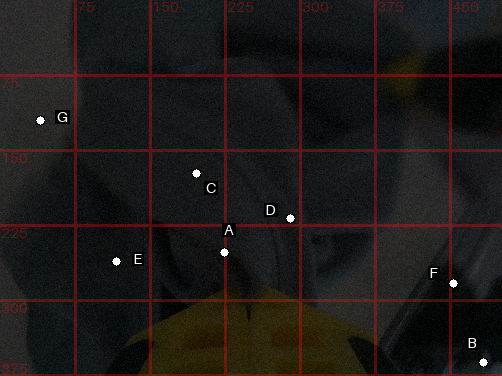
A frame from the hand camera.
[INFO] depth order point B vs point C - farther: point B
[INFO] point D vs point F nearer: point D
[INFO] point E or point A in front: point A
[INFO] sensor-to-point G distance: 0.311m
